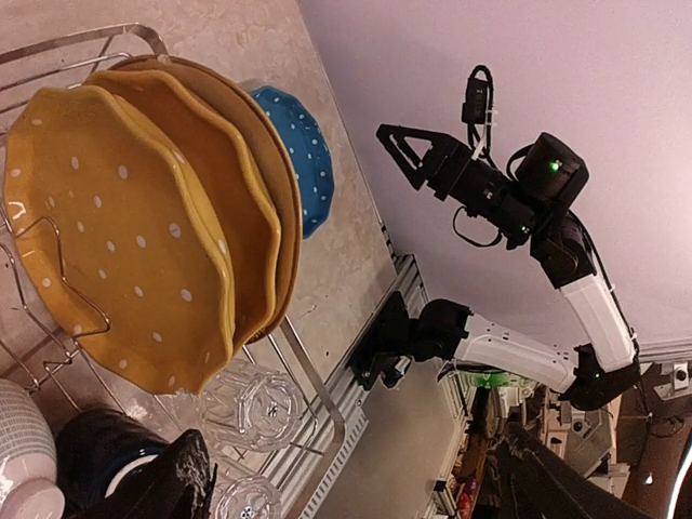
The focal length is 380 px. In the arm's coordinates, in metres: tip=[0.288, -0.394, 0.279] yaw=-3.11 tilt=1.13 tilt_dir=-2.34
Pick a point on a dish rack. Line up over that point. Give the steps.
Dish rack: pixel (47, 359)
Spot straight below the gripper: (71, 372)
Offset right in the image ≈ -0.022 m
Offset up in the image ≈ 0.009 m
Image right, in the arm's axes = (cos(yaw), sin(yaw)) = (cos(-3.11), sin(-3.11)) = (-1.000, -0.032)
Image up, in the arm's axes = (-sin(yaw), cos(yaw)) = (0.032, -1.000)
Move = offset right · image right + offset up · image up = -0.022 · (-1.000, -0.032) + 0.009 · (0.032, -1.000) = (0.022, -0.008) m
Goal = tip + move = (0.288, -0.394) + (0.022, -0.008) = (0.310, -0.402) m
Length of the move = √(0.022² + (-0.008)²) = 0.023 m
Lined up before moving (within 0.02 m)? 0.023 ≥ 0.02, so no
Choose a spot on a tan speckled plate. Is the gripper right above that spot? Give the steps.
Tan speckled plate: pixel (217, 91)
Spot straight below the gripper: (71, 372)
Offset right in the image ≈ -0.001 m
Offset up in the image ≈ 0.146 m
Image right, in the arm's axes = (cos(yaw), sin(yaw)) = (cos(-3.11), sin(-3.11)) = (-1.000, -0.032)
Image up, in the arm's axes = (-sin(yaw), cos(yaw)) = (0.032, -1.000)
Move = offset right · image right + offset up · image up = -0.001 · (-1.000, -0.032) + 0.146 · (0.032, -1.000) = (0.006, -0.146) m
Goal = tip + move = (0.288, -0.394) + (0.006, -0.146) = (0.294, -0.540) m
Length of the move = √(0.006² + (-0.146)²) = 0.146 m
Lined up (within 0.02 m)? 0.146 ≥ 0.02, so no
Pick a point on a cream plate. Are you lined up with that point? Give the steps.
Cream plate: pixel (92, 167)
Spot straight below the gripper: (71, 372)
Offset right in the image ≈ -0.036 m, after correcting for the viewing angle (in raw pixels, the point is right of the landing spot)
Offset up in the image ≈ 0.115 m
Image right, in the arm's axes = (cos(yaw), sin(yaw)) = (cos(-3.11), sin(-3.11)) = (-1.000, -0.032)
Image up, in the arm's axes = (-sin(yaw), cos(yaw)) = (0.032, -1.000)
Move = offset right · image right + offset up · image up = -0.036 · (-1.000, -0.032) + 0.115 · (0.032, -1.000) = (0.040, -0.114) m
Goal = tip + move = (0.288, -0.394) + (0.040, -0.114) = (0.328, -0.508) m
Length of the move = √(0.040² + (-0.114)²) = 0.121 m
Lined up (within 0.02 m)? 0.121 ≥ 0.02, so no
